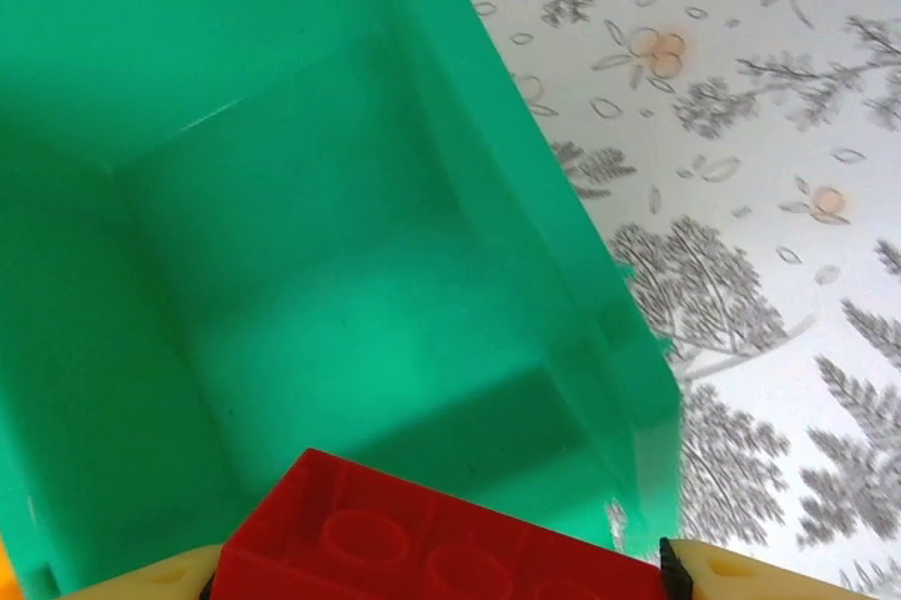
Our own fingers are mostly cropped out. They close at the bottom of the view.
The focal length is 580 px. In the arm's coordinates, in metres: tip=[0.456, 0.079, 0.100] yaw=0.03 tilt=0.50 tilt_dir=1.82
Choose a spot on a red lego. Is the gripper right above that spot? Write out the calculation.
Red lego: pixel (436, 585)
Going straight down, the gripper lands at: (447, 575)
Offset right in the picture ≈ 0.001 m
Offset up in the picture ≈ 0.006 m
Picture right, in the arm's axes = (cos(yaw), sin(yaw)) = (cos(0.03), sin(0.03)) = (1.000, 0.030)
Picture up, in the arm's axes = (-sin(yaw), cos(yaw)) = (-0.030, 1.000)
Move = offset right × picture right + offset up × picture up = 0.001 × (1.000, 0.030) + 0.006 × (-0.030, 1.000) = (0.001, 0.006) m
New position = tip + move = (0.456, 0.079) + (0.001, 0.006) = (0.457, 0.085) m
Distance to move = √(0.001² + 0.006²) = 0.006 m
Lined up (within 0.02 m)? 0.006 < 0.02, so yes
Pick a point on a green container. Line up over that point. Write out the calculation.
Green container: pixel (334, 297)
Going straight down, the gripper lands at: (447, 575)
Offset right in the picture ≈ -0.043 m
Offset up in the picture ≈ 0.059 m
Picture right, in the arm's axes = (cos(yaw), sin(yaw)) = (cos(0.03), sin(0.03)) = (1.000, 0.030)
Picture up, in the arm's axes = (-sin(yaw), cos(yaw)) = (-0.030, 1.000)
Move = offset right × picture right + offset up × picture up = -0.043 × (1.000, 0.030) + 0.059 × (-0.030, 1.000) = (-0.045, 0.058) m
New position = tip + move = (0.456, 0.079) + (-0.045, 0.058) = (0.411, 0.137) m
Distance to move = √((-0.045)² + 0.058²) = 0.073 m
Lined up before the move (within 0.02 m)? 0.073 ≥ 0.02, so no
